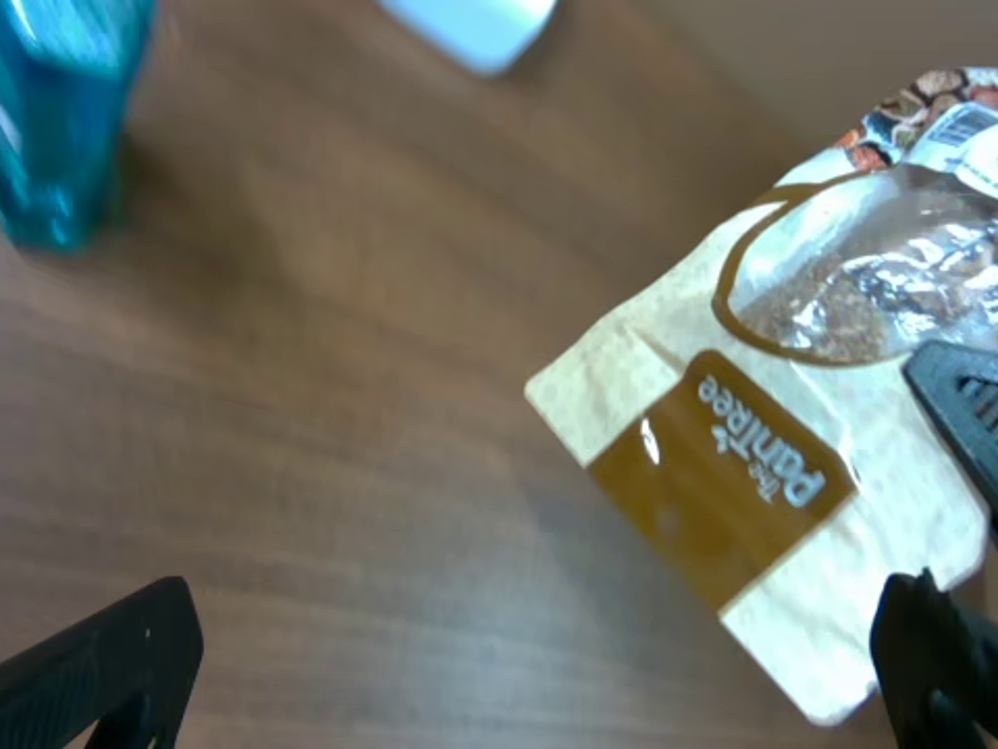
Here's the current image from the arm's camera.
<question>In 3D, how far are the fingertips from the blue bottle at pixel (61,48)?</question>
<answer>The gap is 16.6 centimetres.</answer>
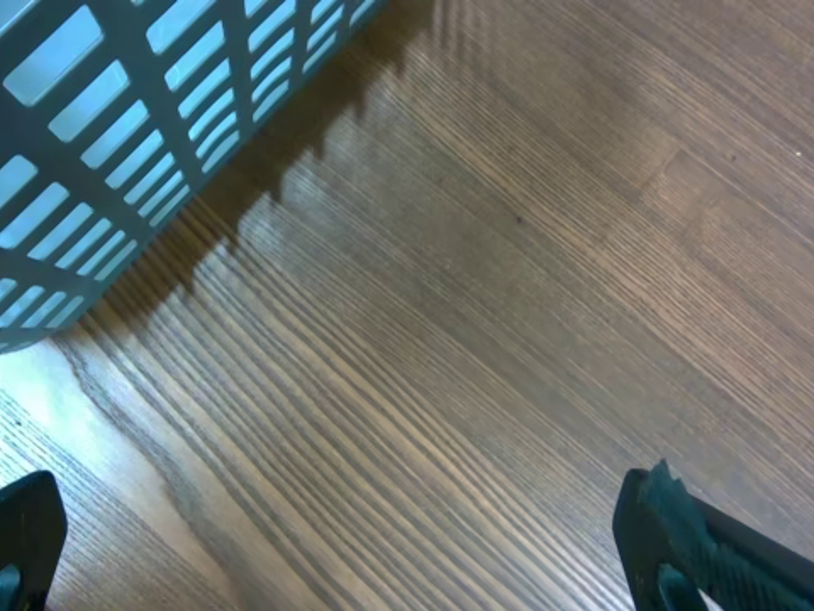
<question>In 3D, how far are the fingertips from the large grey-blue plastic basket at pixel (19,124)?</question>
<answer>The gap is 11.6 centimetres.</answer>
